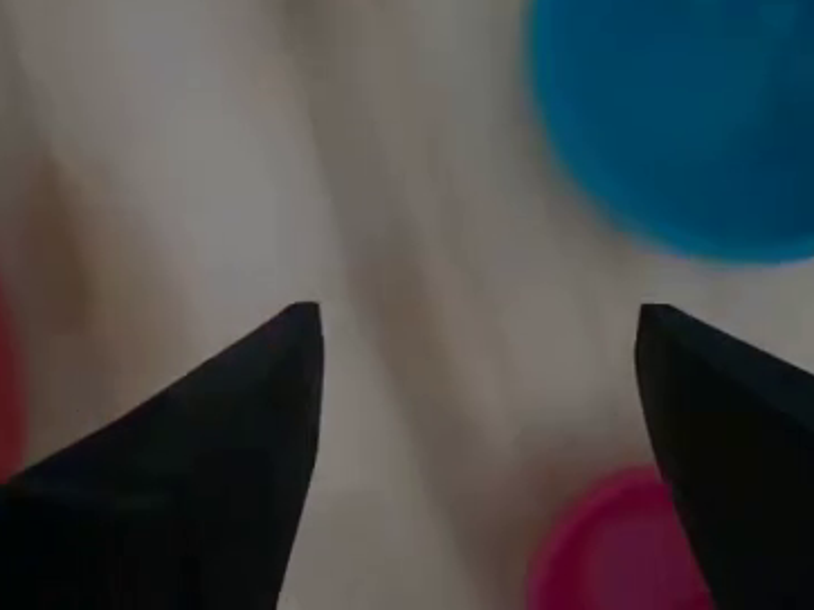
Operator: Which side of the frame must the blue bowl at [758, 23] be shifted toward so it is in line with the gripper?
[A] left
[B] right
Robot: [A]
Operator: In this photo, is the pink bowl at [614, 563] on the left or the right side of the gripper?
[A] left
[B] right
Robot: [B]
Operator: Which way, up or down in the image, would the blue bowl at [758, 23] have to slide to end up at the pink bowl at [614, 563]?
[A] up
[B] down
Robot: [B]
